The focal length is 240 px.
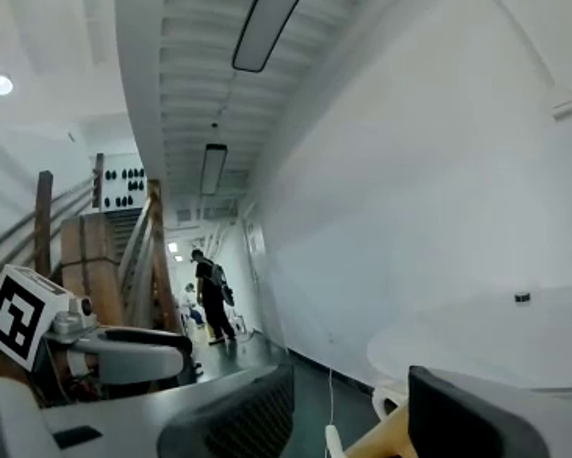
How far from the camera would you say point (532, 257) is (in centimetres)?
50.6

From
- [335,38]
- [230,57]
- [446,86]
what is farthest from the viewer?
[230,57]

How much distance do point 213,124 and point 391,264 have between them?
2215mm

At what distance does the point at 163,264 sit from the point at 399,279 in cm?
254.1

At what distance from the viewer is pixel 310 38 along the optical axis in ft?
5.032

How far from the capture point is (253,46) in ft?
3.951

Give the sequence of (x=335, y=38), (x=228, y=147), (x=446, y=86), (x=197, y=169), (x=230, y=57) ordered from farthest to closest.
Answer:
(x=197, y=169)
(x=228, y=147)
(x=230, y=57)
(x=335, y=38)
(x=446, y=86)

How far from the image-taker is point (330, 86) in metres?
1.550

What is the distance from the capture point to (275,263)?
2.775 m

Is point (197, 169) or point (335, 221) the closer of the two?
point (335, 221)

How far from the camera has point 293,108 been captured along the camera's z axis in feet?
6.906

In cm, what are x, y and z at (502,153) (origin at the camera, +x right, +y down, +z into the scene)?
(73.4, -29.0, 59.3)

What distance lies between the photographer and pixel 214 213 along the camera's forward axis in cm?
451.1

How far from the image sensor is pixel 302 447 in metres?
1.088

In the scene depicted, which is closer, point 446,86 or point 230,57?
point 446,86

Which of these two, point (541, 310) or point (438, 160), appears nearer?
point (541, 310)

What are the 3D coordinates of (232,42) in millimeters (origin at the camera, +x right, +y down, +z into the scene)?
(-446, -1326, 1521)

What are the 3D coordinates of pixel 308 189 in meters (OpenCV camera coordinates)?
(0.178, -0.321, 1.927)

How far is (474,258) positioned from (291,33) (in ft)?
6.104

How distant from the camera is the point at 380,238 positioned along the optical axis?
1208mm

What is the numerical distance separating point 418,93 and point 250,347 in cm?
363.7

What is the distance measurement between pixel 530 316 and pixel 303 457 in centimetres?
137.0

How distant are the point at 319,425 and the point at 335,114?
2102mm
